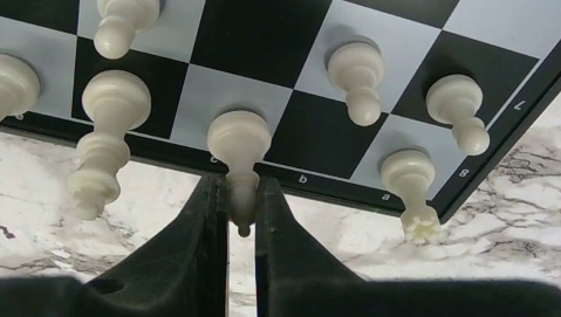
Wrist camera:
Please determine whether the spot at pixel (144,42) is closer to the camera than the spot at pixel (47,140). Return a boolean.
True
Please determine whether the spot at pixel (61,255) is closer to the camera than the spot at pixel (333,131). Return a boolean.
False
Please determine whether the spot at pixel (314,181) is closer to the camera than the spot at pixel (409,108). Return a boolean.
False
